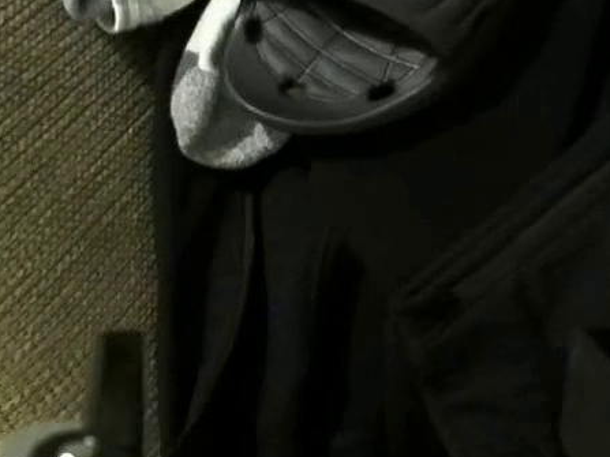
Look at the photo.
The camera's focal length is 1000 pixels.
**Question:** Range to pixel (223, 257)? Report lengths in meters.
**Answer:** Around 0.532 m.

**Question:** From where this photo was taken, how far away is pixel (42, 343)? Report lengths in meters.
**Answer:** Depth: 0.477 m.

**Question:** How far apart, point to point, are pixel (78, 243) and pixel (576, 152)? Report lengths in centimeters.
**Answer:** 24.1 cm

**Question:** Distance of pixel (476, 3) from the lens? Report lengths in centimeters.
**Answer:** Close to 45.9 cm.

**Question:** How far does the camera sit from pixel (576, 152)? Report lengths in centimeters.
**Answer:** Pixel (576, 152) sits about 48.3 cm away.

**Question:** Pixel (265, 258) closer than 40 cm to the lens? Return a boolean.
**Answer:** false

